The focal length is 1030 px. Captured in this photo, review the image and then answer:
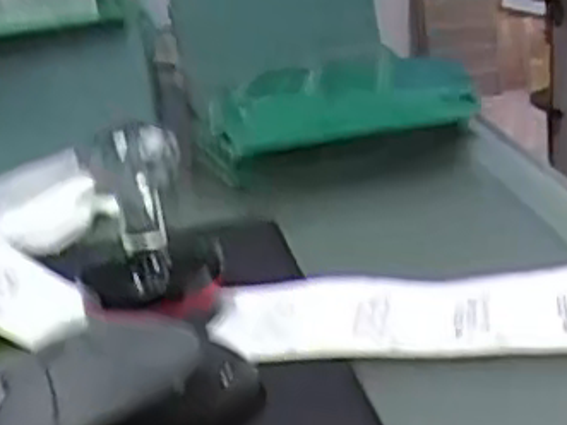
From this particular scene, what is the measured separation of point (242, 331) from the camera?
383 mm

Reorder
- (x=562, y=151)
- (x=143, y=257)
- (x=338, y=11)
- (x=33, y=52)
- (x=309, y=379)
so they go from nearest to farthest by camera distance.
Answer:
1. (x=309, y=379)
2. (x=143, y=257)
3. (x=33, y=52)
4. (x=338, y=11)
5. (x=562, y=151)

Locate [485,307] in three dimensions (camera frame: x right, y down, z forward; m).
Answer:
(0.074, 0.035, 0.377)

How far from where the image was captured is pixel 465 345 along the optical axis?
357 millimetres

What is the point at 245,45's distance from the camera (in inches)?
32.02

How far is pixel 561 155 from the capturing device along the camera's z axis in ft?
6.441

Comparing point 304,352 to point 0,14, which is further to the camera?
point 0,14

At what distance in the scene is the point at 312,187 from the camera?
21.55 inches

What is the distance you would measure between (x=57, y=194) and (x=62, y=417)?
22.5cm

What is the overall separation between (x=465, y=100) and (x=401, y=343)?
25.7cm

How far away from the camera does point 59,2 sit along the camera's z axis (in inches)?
25.35

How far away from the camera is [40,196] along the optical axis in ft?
1.620

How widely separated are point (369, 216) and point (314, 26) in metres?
0.260

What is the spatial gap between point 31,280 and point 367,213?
0.192m

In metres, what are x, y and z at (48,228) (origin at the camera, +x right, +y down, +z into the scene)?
(-0.113, 0.008, 0.498)

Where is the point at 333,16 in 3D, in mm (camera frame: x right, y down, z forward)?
(35, -139, 739)

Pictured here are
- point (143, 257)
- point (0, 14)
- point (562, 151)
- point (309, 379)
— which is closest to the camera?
point (309, 379)

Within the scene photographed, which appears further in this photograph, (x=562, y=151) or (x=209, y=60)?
(x=562, y=151)

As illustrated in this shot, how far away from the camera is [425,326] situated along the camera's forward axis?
0.369 metres

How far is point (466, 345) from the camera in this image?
1.169 feet

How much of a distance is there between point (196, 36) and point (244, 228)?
36.6cm

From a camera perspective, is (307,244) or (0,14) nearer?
(307,244)

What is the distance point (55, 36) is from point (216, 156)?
0.335ft
